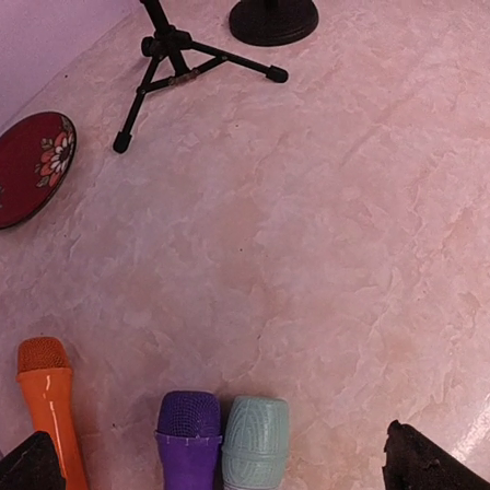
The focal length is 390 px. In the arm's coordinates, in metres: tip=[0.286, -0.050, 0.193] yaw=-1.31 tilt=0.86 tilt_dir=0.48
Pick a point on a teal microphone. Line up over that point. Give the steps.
Teal microphone: at (256, 440)
Spot straight below the gripper: (280, 424)
Offset right in the picture ≈ -0.015 m
Offset up in the picture ≈ -0.009 m
Picture right, in the arm's axes = (cos(yaw), sin(yaw)) = (cos(-1.31), sin(-1.31)) = (0.258, -0.966)
Picture up, in the arm's axes = (-sin(yaw), cos(yaw)) = (0.966, 0.258)
Move = offset right × picture right + offset up × picture up = -0.015 × (0.258, -0.966) + (-0.009) × (0.966, 0.258) = (-0.013, 0.012) m
Target = tip + move = (0.286, -0.050) + (-0.013, 0.012) = (0.273, -0.038) m
Distance to move = √((-0.013)² + 0.012²) = 0.018 m
Lined up before the move (within 0.02 m)? 0.018 < 0.02, so yes
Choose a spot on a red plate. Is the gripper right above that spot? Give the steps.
Red plate: at (23, 170)
Spot straight below the gripper: (280, 424)
Offset right in the picture ≈ -0.279 m
Offset up in the picture ≈ 0.269 m
Picture right, in the arm's axes = (cos(yaw), sin(yaw)) = (cos(-1.31), sin(-1.31)) = (0.258, -0.966)
Picture up, in the arm's axes = (-sin(yaw), cos(yaw)) = (0.966, 0.258)
Move = offset right × picture right + offset up × picture up = -0.279 × (0.258, -0.966) + 0.269 × (0.966, 0.258) = (0.188, 0.339) m
Target = tip + move = (0.286, -0.050) + (0.188, 0.339) = (0.474, 0.289) m
Distance to move = √(0.188² + 0.339²) = 0.388 m
Lined up (within 0.02 m)? 0.388 ≥ 0.02, so no
